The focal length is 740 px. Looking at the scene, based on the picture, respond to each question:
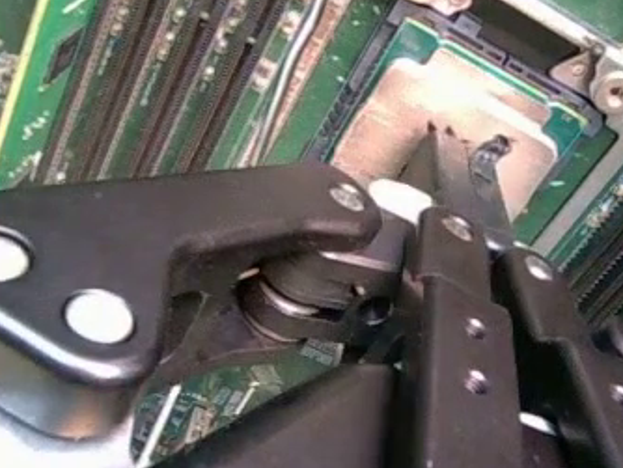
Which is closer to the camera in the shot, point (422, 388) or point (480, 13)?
point (422, 388)

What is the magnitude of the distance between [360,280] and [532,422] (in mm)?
32

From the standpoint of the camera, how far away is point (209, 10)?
5.87 inches

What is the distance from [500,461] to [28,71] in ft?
0.336

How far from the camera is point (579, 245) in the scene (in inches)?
6.82

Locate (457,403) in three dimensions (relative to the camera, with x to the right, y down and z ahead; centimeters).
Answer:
(1.5, 1.7, 7.4)

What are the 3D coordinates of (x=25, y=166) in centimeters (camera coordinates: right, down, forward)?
(-5.8, -1.4, 15.9)

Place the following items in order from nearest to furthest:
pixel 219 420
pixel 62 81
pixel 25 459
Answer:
pixel 25 459, pixel 62 81, pixel 219 420

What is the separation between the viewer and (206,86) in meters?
0.159

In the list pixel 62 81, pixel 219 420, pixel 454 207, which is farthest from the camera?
pixel 219 420

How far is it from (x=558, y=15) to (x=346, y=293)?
0.075 m

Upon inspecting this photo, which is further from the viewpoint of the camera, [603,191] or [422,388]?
[603,191]

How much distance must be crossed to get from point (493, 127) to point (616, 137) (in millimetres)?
30

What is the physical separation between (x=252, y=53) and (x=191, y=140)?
1.00 inches

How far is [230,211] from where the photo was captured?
94 millimetres

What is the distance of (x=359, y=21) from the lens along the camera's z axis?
149mm

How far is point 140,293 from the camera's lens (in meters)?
0.074

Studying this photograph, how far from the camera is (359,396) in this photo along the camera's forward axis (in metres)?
0.078

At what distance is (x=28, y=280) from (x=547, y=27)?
0.114m

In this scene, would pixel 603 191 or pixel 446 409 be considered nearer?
pixel 446 409

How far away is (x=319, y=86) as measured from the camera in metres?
0.158

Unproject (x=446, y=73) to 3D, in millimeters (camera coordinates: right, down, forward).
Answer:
(28, -33, 149)

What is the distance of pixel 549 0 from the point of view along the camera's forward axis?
0.143 meters
